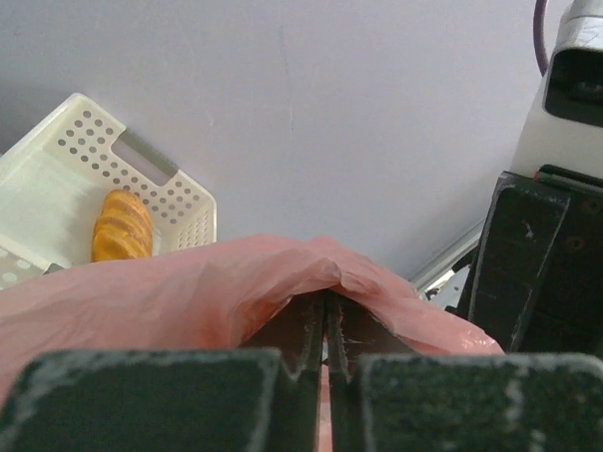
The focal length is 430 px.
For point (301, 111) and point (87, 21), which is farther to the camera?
point (301, 111)

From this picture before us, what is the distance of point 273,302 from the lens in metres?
0.109

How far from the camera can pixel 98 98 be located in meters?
0.522

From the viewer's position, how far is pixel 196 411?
32mm

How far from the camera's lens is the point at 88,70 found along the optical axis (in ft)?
1.659

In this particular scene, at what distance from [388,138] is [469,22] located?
18.3 centimetres

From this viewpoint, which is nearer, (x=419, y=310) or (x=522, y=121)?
(x=419, y=310)

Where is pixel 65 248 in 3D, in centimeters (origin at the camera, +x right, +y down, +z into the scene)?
(-23.6, 2.3, 44.5)

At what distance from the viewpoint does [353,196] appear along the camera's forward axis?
656 mm

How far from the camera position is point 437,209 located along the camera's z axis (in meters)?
0.700

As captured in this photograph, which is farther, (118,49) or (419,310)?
(118,49)

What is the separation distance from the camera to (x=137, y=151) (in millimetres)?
554

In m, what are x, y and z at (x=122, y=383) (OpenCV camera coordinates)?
(-0.014, 0.012, 0.034)

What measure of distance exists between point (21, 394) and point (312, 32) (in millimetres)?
552

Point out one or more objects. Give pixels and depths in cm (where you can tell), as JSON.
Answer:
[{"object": "basket", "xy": [25, 214], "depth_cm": 43.6}, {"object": "bag", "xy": [105, 307]}]

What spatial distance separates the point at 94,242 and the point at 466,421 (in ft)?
1.613

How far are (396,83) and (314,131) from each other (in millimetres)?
129

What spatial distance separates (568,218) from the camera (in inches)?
5.27
